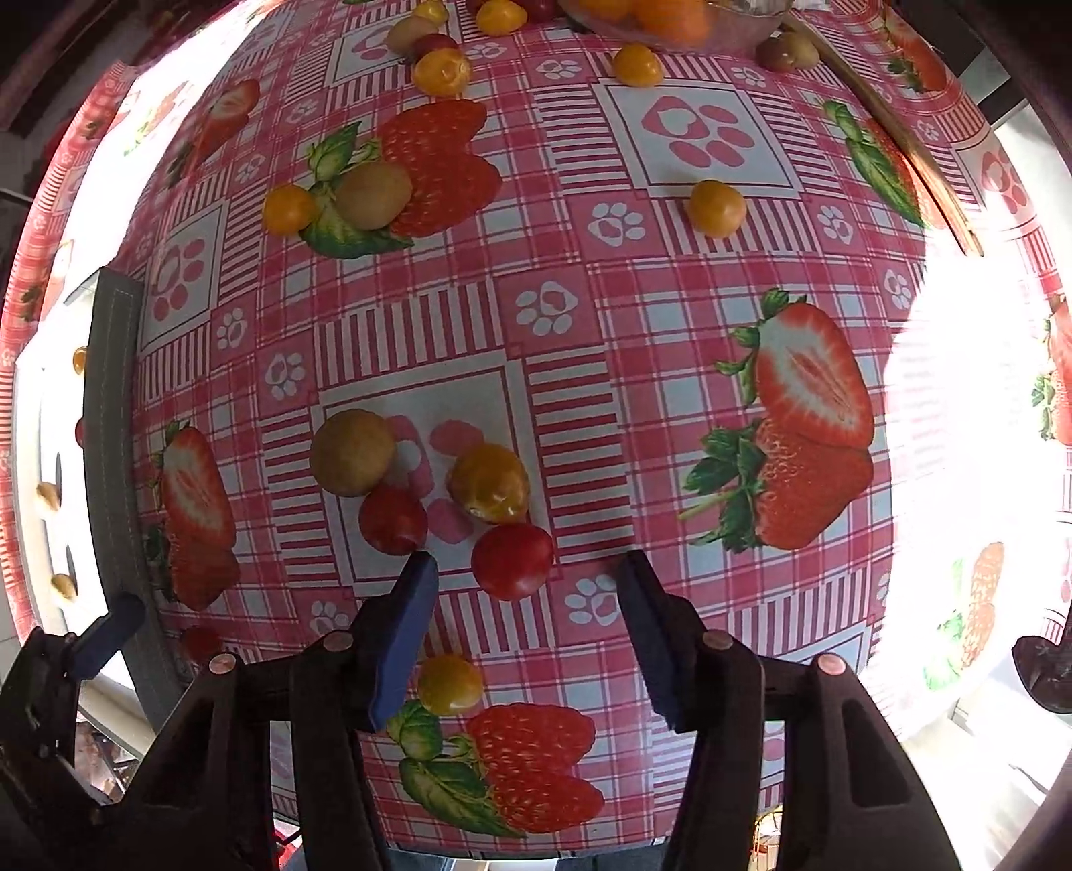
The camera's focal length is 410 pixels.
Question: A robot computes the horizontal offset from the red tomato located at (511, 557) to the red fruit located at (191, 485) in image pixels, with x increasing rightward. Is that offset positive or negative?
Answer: Negative

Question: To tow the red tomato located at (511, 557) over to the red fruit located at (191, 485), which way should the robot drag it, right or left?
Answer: Left

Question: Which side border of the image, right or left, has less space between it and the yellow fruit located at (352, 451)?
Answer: Left

